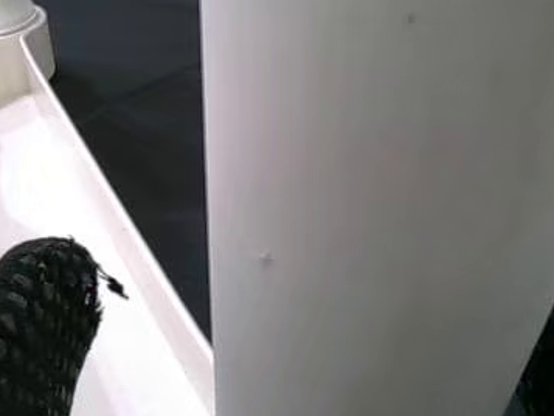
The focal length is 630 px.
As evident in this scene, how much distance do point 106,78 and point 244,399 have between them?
32.2 centimetres

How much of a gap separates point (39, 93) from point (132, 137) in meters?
0.049

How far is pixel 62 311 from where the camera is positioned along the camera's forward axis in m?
0.080

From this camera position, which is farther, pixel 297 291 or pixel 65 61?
pixel 65 61

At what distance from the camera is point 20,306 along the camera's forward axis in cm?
7.0

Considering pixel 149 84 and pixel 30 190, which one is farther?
pixel 149 84

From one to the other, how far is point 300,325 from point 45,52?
0.323 m

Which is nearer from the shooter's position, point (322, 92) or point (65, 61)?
point (322, 92)

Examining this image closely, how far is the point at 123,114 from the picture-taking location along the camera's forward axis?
326mm

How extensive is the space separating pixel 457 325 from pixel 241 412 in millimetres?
27

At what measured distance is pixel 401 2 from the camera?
41mm

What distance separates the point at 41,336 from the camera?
73 millimetres

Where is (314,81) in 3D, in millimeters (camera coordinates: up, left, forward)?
(9, -3, 46)

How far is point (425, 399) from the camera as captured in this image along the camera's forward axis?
61 mm

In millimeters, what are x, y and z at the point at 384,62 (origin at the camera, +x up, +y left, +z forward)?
(10, -7, 43)

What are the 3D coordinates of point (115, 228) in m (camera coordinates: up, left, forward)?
(-0.008, 0.057, 0.219)

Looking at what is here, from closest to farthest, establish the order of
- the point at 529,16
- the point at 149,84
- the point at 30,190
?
the point at 529,16, the point at 30,190, the point at 149,84

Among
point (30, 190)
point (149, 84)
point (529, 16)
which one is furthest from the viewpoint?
point (149, 84)

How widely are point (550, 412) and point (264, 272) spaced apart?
0.145 ft

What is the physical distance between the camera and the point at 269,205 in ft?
0.177

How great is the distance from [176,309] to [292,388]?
0.381ft

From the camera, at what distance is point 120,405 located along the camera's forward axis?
176mm

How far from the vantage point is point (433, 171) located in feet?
0.156
